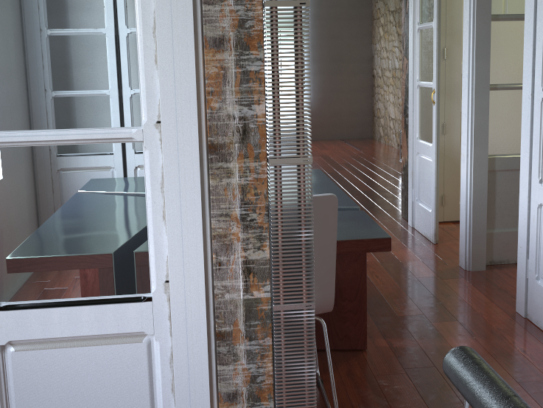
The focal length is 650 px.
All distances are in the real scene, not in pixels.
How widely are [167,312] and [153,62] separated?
0.67 m

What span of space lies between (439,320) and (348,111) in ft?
27.4

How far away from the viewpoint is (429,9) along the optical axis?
182 inches

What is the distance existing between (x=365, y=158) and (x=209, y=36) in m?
7.71

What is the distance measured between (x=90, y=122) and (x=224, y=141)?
0.35 metres

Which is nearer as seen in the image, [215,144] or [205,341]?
[215,144]

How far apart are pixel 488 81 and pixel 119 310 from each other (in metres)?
2.96

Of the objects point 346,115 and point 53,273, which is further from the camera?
point 346,115

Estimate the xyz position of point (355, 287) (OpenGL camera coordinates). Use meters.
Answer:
(0.39, -0.38, -3.04)

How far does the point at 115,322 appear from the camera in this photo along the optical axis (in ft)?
5.85

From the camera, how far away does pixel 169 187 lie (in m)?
1.71

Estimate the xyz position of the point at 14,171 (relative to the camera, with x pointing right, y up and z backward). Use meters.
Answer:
(-0.66, 0.08, -1.69)

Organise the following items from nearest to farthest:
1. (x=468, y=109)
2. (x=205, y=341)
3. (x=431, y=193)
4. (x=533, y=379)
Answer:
(x=205, y=341) → (x=533, y=379) → (x=468, y=109) → (x=431, y=193)

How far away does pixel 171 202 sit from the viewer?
1.72m

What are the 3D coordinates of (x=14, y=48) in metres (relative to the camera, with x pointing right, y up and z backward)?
(-0.64, 0.39, -1.63)

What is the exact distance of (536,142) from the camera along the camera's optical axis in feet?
10.4

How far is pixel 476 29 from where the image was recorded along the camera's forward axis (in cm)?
386

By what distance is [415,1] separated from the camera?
491 centimetres

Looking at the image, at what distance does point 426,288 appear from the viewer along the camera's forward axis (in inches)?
153

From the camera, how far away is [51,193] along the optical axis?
67.4 inches

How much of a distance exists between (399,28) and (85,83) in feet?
27.9

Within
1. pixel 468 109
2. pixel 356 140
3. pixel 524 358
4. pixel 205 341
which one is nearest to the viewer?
pixel 205 341

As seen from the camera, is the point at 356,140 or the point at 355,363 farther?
the point at 356,140
